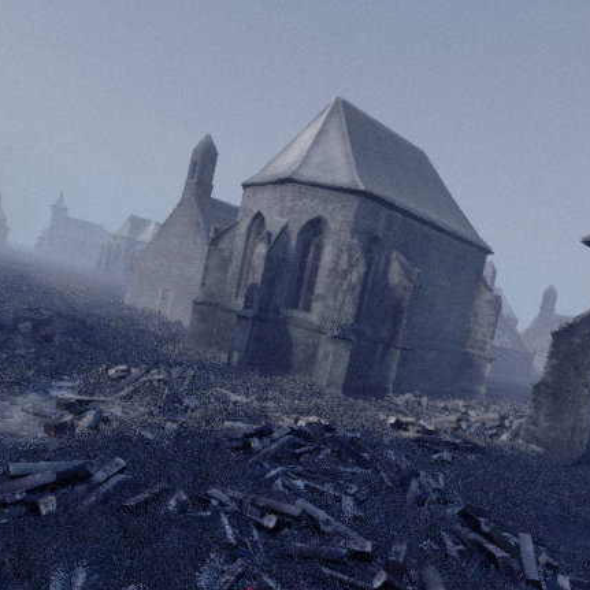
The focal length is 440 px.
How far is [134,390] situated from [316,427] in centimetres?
436

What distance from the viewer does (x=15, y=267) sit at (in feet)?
155

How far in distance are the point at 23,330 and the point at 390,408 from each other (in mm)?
12580

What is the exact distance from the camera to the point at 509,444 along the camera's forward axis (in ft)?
48.8

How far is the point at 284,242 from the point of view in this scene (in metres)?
16.5

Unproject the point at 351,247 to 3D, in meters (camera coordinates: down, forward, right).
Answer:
(-1.74, 16.13, 1.96)

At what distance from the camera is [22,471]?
17.2 feet

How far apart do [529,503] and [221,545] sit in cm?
675

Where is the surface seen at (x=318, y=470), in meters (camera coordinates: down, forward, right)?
(3.38, 8.53, 0.41)

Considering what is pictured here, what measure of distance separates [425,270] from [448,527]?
45.5 feet

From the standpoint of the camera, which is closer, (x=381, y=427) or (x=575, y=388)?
(x=381, y=427)

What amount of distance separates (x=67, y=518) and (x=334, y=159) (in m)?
15.5

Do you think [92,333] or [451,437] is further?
[92,333]

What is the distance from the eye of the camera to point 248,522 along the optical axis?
593 centimetres

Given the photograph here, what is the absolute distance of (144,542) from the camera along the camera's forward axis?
4770 millimetres

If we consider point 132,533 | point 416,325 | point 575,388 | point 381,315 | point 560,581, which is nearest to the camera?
point 132,533

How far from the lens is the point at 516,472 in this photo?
1122cm

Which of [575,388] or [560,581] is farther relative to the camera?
[575,388]

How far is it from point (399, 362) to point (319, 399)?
4820 millimetres

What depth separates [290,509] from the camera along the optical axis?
19.7ft

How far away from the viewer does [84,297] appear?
1246 inches

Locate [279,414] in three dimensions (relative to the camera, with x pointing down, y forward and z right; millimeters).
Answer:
(2963, 10923, -416)

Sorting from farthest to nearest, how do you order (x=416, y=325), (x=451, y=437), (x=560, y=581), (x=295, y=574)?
(x=416, y=325), (x=451, y=437), (x=560, y=581), (x=295, y=574)
